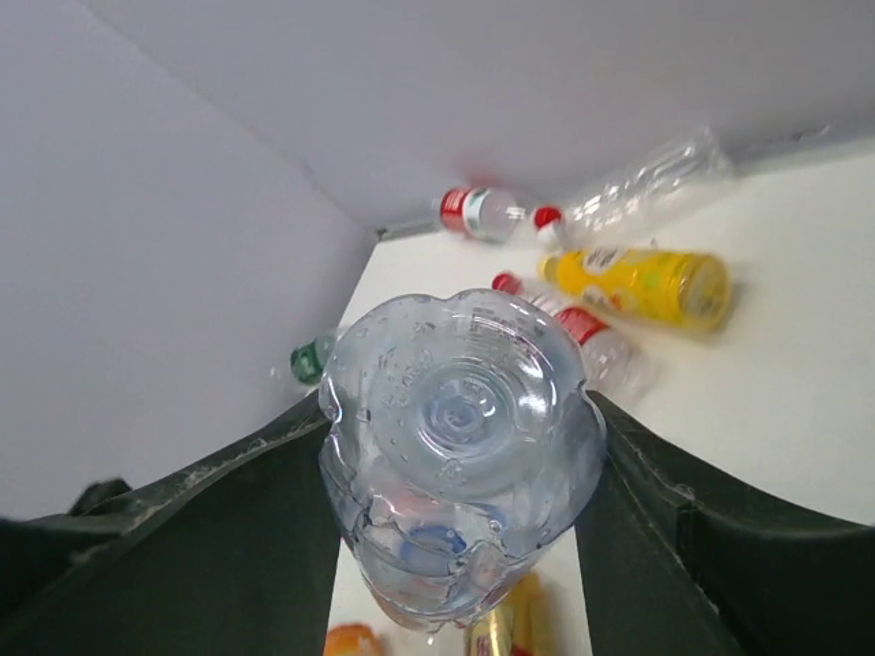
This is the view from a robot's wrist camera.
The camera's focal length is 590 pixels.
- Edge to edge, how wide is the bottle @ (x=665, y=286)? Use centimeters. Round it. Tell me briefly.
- Somewhere near 6 cm.
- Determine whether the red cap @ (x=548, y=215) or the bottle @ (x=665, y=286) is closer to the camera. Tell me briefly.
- That's the bottle.
